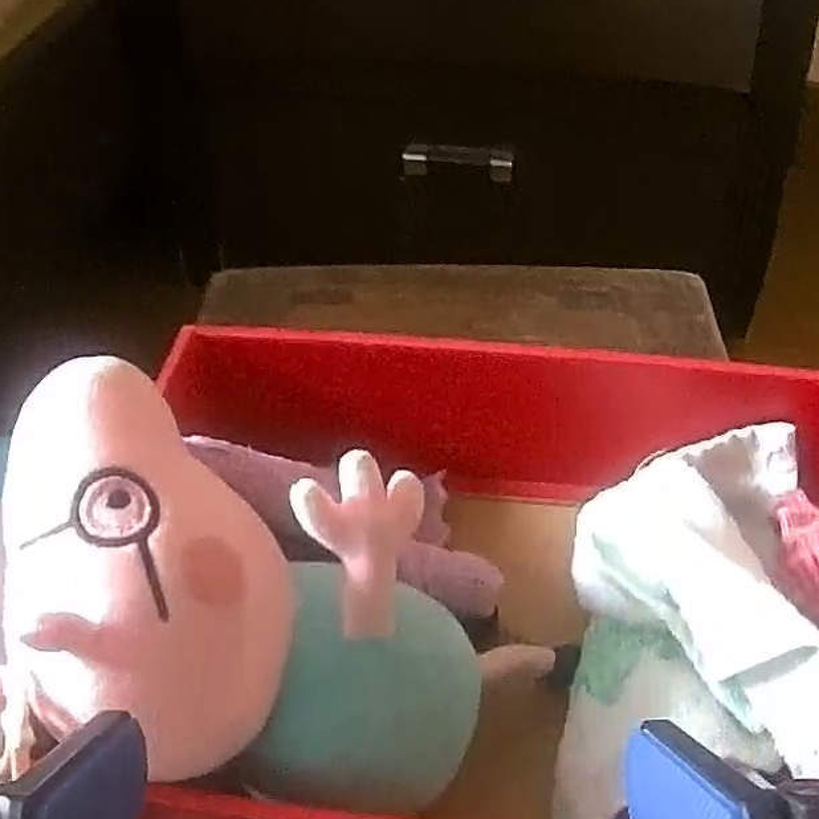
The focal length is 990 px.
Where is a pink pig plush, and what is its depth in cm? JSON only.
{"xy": [147, 591], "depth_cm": 21.6}
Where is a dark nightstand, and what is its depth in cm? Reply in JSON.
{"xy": [443, 4], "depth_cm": 66.1}
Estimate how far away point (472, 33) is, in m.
0.674
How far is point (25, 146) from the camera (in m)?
0.624
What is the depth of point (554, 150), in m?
0.741
